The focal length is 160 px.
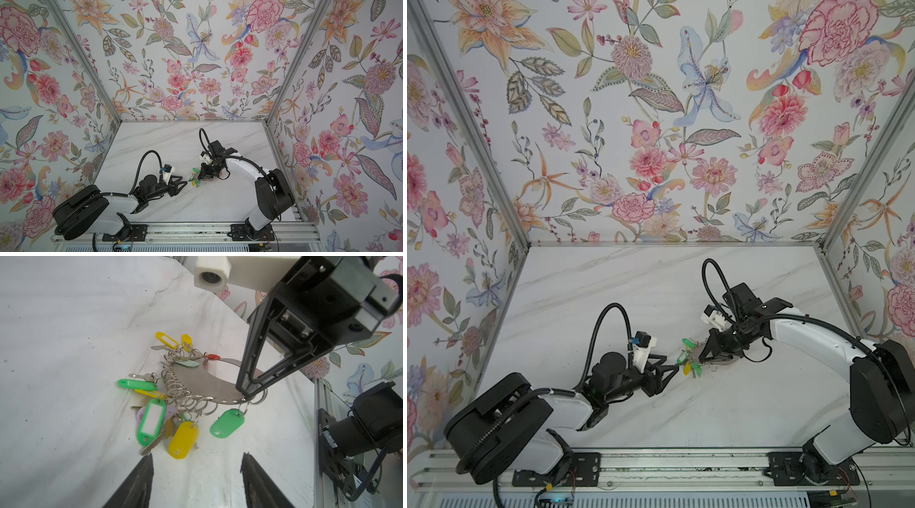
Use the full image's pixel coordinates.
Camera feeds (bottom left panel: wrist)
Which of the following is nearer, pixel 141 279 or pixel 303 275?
pixel 303 275

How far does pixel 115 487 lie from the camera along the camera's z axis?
0.476ft

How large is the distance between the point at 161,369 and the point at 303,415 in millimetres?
347

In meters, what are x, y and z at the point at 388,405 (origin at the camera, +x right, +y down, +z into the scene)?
(0.316, 0.037, 0.280)

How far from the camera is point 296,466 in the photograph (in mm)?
275

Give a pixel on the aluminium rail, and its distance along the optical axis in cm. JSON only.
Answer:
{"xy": [319, 463], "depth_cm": 31.0}

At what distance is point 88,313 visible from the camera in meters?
0.25

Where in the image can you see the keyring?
(195, 380)

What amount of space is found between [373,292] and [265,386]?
8.8 centimetres

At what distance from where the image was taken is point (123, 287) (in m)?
0.34

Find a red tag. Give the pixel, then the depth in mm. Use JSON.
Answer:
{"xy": [213, 356], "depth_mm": 344}

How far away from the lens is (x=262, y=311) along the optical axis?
134 millimetres

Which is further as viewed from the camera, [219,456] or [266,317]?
[219,456]

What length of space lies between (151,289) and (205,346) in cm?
19.7

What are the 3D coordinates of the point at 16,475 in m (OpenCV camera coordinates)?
(-0.138, 0.065, 0.120)

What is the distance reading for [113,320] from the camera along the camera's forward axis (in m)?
0.26

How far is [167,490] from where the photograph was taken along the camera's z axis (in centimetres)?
16.4

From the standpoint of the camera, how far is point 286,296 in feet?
0.41

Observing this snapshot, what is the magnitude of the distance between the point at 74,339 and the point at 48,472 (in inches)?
5.95

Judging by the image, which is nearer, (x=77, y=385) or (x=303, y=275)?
(x=303, y=275)
